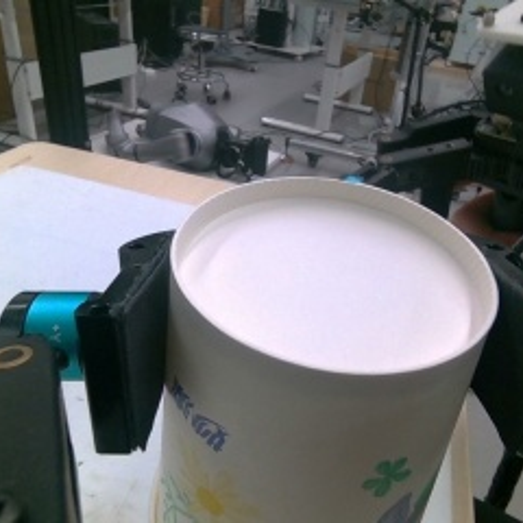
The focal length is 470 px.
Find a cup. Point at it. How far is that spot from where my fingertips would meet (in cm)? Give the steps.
Where the fingertips would meet: pixel (308, 292), depth ~ 11.4 cm
Cup: pixel (334, 299), depth ~ 8.0 cm
Ahead = object depth - fingertip depth = 8.0 - 11.4 = -3.4 cm
Right of the fingertips ~ 0.2 cm
Down from the fingertips ~ -0.1 cm
Total distance = sqrt(ahead**2 + right**2 + down**2) = sqrt((-3.4)**2 + 0.2**2 + (-0.1)**2) = 3.4 cm
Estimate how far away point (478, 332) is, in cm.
7.6
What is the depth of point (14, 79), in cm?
198.4
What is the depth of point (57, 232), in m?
0.448
